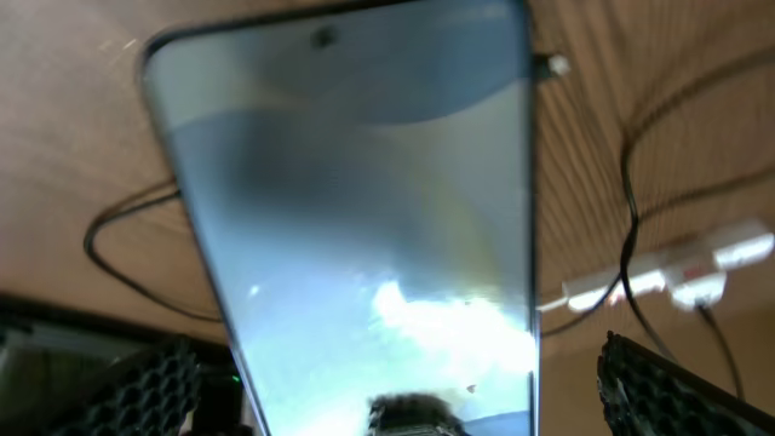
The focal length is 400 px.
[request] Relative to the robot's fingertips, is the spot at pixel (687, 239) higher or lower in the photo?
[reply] higher
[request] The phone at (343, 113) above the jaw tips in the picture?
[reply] yep
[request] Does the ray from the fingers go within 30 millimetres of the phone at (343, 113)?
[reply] nope
